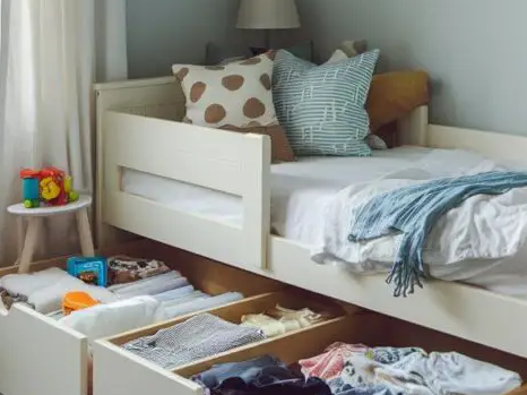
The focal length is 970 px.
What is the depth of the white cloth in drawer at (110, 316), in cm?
251.4
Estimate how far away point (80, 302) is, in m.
2.674
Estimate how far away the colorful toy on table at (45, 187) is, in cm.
299.0
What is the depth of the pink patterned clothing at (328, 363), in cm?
228.7
